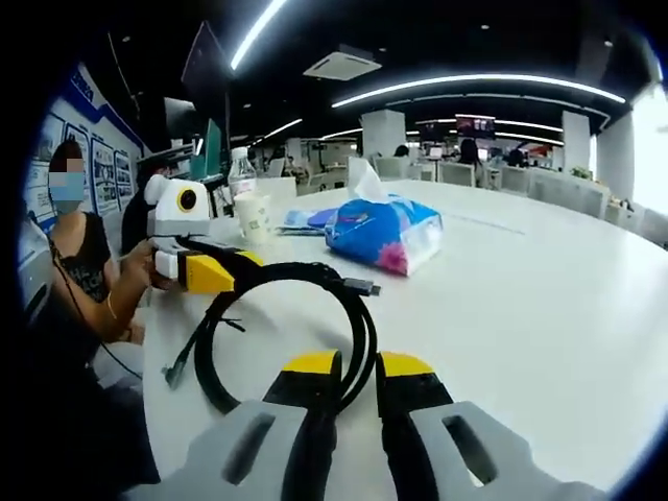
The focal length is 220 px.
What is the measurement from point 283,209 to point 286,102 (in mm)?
4741

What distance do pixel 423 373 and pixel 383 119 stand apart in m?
5.473

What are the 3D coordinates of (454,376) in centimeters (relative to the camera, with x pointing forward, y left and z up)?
(11.9, -6.6, -8.1)

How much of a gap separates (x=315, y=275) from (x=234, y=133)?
5.983 metres

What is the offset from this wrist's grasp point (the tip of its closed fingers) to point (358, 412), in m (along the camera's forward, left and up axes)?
(-0.024, 0.009, -0.036)

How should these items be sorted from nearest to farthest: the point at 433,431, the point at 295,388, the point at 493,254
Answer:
the point at 433,431 < the point at 295,388 < the point at 493,254

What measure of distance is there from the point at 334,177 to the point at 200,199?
169.01 inches

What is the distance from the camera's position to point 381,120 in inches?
176.64

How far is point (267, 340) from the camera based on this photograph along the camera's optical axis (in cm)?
16.0

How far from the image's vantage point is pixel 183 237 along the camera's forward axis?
0.195m

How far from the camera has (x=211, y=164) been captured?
2.455 feet

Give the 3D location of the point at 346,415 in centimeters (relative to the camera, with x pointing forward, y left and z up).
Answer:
(10.2, 0.5, -9.3)

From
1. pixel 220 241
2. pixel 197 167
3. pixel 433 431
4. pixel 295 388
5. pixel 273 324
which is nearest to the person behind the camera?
pixel 433 431

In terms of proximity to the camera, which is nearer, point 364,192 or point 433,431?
point 433,431

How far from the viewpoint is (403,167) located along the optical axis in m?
2.938

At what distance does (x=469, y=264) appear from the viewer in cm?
25.5

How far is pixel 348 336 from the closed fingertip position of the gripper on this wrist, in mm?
41

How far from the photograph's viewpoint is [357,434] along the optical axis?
3.55 inches

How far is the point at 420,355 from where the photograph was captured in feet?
0.462

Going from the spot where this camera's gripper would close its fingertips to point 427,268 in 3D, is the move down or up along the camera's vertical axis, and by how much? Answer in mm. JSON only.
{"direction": "up", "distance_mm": 38}

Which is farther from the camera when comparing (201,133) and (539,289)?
(201,133)

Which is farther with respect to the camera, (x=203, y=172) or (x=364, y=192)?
(x=203, y=172)

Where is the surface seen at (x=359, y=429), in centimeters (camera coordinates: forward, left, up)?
(9.3, -0.3, -9.6)

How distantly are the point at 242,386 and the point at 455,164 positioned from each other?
2611 millimetres

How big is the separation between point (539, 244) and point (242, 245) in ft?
1.762

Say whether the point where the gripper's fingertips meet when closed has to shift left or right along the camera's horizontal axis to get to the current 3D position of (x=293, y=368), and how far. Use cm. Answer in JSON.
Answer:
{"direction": "left", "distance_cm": 3.8}

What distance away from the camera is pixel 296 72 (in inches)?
107.60
